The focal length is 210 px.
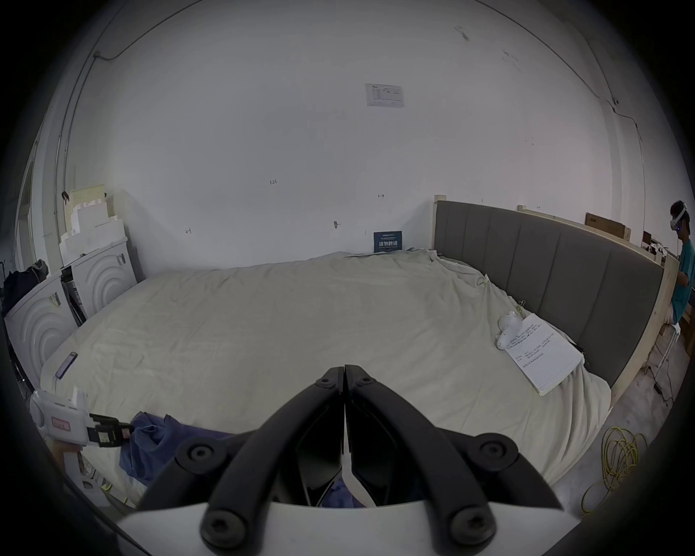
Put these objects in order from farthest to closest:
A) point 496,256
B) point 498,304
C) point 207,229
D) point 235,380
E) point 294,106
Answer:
point 207,229 → point 294,106 → point 496,256 → point 498,304 → point 235,380

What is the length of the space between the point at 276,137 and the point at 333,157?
1.176 ft

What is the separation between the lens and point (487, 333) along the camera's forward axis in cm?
45.1

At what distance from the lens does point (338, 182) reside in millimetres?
1084

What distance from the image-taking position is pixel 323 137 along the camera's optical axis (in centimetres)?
97.6

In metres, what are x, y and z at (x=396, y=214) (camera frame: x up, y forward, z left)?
(0.388, 1.182, -0.291)

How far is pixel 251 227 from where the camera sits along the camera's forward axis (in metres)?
1.127

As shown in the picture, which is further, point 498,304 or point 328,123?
point 328,123

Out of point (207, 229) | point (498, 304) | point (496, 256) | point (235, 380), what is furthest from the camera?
point (207, 229)

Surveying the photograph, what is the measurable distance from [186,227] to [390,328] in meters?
1.385

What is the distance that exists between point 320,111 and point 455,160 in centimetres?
88.5

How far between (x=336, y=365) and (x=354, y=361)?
3.9 cm

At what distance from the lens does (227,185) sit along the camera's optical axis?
3.320ft

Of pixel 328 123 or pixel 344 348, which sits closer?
pixel 344 348

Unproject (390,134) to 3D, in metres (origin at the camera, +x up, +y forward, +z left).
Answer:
(0.836, 0.994, -0.249)

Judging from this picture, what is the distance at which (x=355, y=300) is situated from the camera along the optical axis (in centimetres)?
67.1

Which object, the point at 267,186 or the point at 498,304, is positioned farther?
the point at 267,186

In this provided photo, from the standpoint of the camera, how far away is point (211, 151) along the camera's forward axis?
2.996ft

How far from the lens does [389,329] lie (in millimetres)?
523

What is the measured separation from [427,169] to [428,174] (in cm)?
3.0

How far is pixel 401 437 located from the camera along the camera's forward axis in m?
0.050

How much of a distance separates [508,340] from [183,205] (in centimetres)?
172.0

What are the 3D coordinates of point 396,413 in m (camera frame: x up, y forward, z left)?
(-0.048, 0.062, -0.017)
